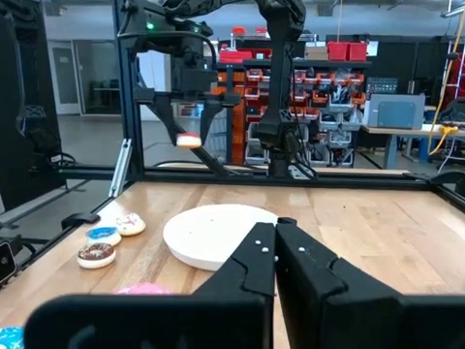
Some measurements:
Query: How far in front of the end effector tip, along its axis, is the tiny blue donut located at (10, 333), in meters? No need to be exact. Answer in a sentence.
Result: The approach-axis offset between the TCP and the tiny blue donut located at (10, 333) is 0.11 m.
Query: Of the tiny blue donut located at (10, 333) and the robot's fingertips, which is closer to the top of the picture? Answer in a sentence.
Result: The robot's fingertips are closer to the top edge than the tiny blue donut located at (10, 333).
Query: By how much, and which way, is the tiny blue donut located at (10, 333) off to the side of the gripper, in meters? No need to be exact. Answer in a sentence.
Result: To line the gripper up with the tiny blue donut located at (10, 333), it needs to move 0.22 m left.
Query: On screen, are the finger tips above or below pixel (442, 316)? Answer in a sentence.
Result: The finger tips appear above pixel (442, 316) in the photo.
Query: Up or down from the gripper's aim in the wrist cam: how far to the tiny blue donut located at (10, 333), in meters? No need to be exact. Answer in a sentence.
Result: In the end effector frame, the vertical misalignment between the approach axis and the tiny blue donut located at (10, 333) is 0.17 m down.
